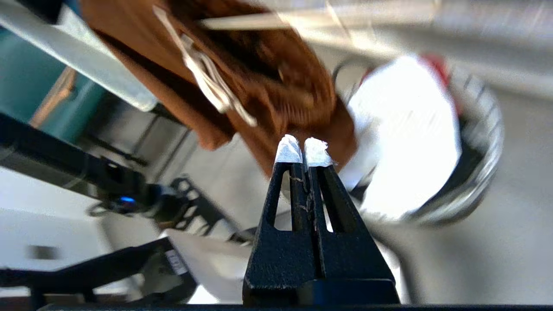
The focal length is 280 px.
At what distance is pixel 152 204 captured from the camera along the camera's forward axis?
1.983 ft

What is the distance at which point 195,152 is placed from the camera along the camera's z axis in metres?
1.57

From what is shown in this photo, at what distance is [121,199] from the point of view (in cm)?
54.9

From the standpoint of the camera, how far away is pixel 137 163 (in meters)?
1.73

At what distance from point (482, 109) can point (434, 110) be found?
0.08 m

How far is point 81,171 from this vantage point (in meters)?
0.49

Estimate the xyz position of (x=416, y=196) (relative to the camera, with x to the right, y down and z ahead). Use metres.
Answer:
(0.277, 0.079, 0.552)

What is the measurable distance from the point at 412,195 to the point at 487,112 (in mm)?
212

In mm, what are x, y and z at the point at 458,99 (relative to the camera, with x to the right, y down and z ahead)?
(360, -114, 548)

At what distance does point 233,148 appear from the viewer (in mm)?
1421

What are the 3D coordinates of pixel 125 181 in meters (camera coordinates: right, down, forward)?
(-0.304, 0.049, 0.553)

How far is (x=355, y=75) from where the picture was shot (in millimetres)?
1120

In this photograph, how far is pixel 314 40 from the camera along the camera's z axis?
124.2cm

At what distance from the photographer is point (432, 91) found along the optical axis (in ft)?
1.81
